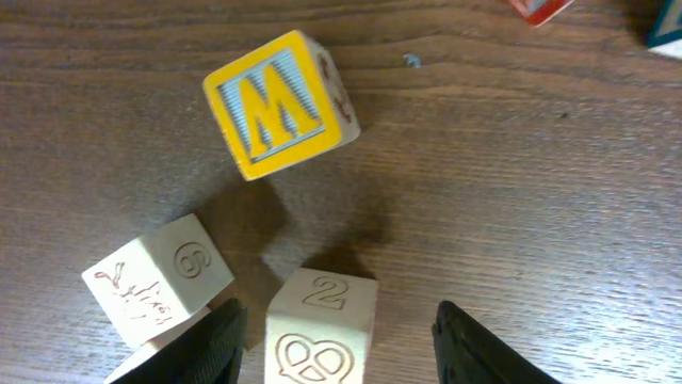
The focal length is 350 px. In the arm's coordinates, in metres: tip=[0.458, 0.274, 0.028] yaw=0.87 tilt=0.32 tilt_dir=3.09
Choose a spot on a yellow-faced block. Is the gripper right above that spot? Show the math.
Yellow-faced block: at (275, 92)
Spot straight below the gripper: (344, 300)
Gap right in the picture: about -0.017 m
Gap up in the picture: about 0.060 m
Picture right, in the arm's axes = (cos(yaw), sin(yaw)) = (cos(0.87), sin(0.87)) = (0.645, 0.764)
Picture up, in the arm's axes = (-sin(yaw), cos(yaw)) = (-0.764, 0.645)
Move = gap right * picture right + gap up * picture up = -0.017 * (0.645, 0.764) + 0.060 * (-0.764, 0.645) = (-0.057, 0.026) m
Goal = tip + move = (0.458, 0.274) + (-0.057, 0.026) = (0.401, 0.300) m
Length of the move = sqrt((-0.057)^2 + 0.026^2) = 0.063 m
Lined up (within 0.02 m)? 0.063 >= 0.02, so no
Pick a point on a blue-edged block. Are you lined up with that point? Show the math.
Blue-edged block: at (664, 44)
Spot straight below the gripper: (344, 300)
Gap right in the picture: about 0.081 m
Gap up in the picture: about 0.073 m
Picture right, in the arm's axes = (cos(yaw), sin(yaw)) = (cos(0.87), sin(0.87)) = (0.645, 0.764)
Picture up, in the arm's axes = (-sin(yaw), cos(yaw)) = (-0.764, 0.645)
Move = gap right * picture right + gap up * picture up = 0.081 * (0.645, 0.764) + 0.073 * (-0.764, 0.645) = (-0.004, 0.109) m
Goal = tip + move = (0.458, 0.274) + (-0.004, 0.109) = (0.454, 0.383) m
Length of the move = sqrt((-0.004)^2 + 0.109^2) = 0.109 m
Lined up (within 0.02 m)? 0.109 >= 0.02, so no
